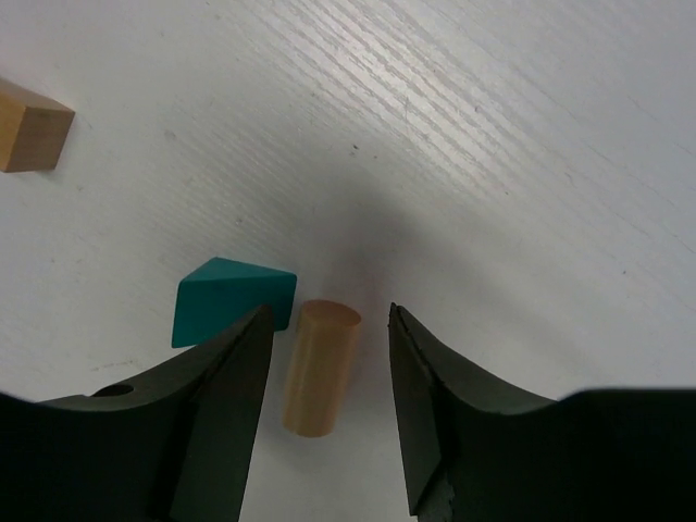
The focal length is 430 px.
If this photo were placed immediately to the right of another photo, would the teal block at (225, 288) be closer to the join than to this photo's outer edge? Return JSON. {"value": "yes"}
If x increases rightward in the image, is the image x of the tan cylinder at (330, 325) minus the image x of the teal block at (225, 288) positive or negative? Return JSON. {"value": "positive"}
